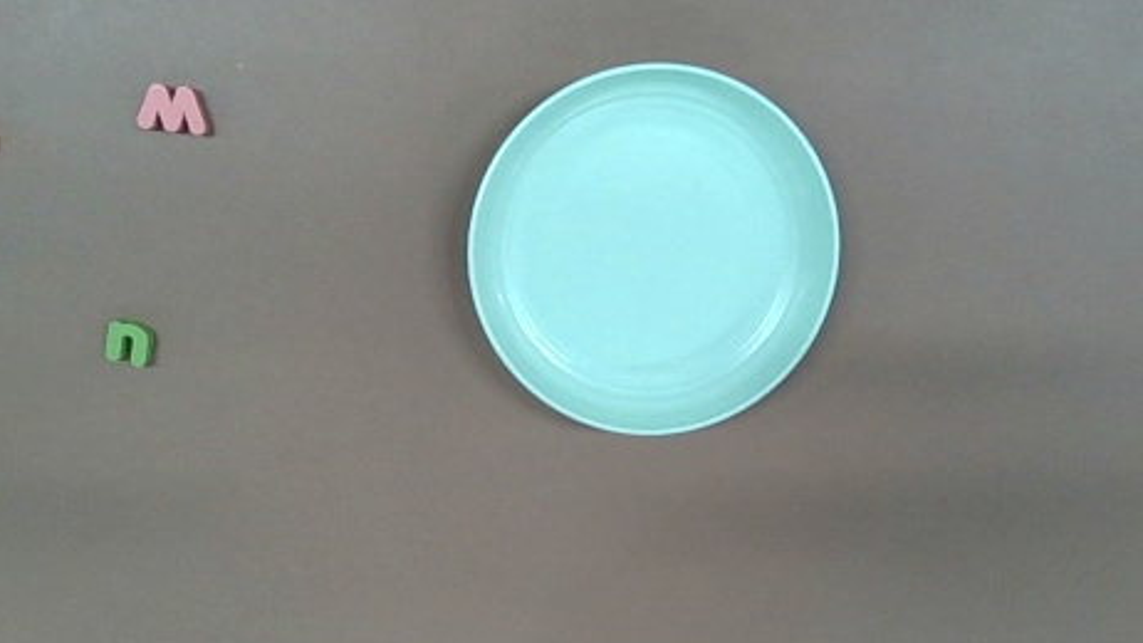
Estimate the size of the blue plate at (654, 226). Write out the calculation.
Real span ~ 19.7 cm
Edge pixels: (653, 65), (653, 434)
Span in the image = 434 - 65 = 369 px
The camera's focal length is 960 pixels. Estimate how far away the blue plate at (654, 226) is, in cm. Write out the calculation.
Distance = focal length * real span / span in the image = 960 * 19.7 / 369 = 51.3 cm
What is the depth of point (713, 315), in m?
0.539
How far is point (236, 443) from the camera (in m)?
0.563
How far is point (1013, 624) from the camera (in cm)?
59.1
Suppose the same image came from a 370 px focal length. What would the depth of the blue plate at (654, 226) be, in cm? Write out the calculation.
Distance = focal length * real span / span in the image = 370 * 19.7 / 369 = 19.8 cm
